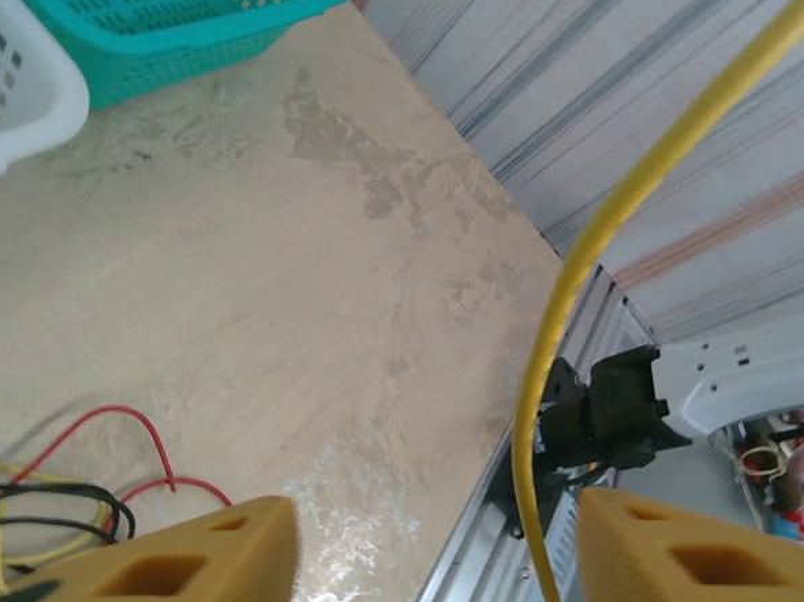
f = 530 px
1. Should someone behind the camera, looking the same way, grab the white basket seen at (42, 97) with their right or left hand to avoid reaching across their body?
Left
2. If the white basket seen at (42, 97) were pushed sideways toward the image's nearest edge, would it go right or left?
Left
3. With the camera held level facing south, which way from centre lies the teal basket seen at (134, 45), west or east?
East
